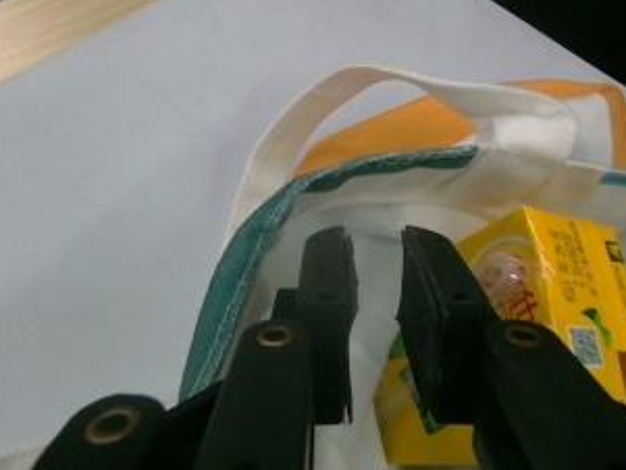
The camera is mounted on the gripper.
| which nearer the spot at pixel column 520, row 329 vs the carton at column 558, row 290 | the spot at pixel column 520, row 329 |
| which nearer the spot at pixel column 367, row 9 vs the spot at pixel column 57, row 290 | the spot at pixel column 57, row 290 |
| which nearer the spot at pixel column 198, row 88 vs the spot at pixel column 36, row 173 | the spot at pixel column 36, row 173 |
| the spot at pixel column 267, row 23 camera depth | 0.30 m |
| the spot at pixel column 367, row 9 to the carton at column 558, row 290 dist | 0.28 m |
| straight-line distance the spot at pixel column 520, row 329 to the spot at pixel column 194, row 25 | 0.29 m |
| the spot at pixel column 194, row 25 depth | 0.29 m |
